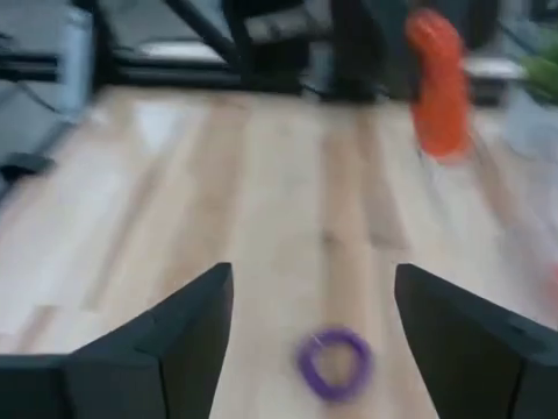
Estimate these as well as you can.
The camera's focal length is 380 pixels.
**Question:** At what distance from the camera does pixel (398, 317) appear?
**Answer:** ~11.4 inches

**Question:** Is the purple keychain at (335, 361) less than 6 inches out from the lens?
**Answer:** no

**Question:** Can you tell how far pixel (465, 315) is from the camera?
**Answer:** ~2.9 inches

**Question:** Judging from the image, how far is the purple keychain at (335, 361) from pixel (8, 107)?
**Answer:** ~21.7 inches

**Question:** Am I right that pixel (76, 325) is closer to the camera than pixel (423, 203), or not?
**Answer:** yes

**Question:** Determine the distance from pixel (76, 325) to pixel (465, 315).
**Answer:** ~11.2 inches

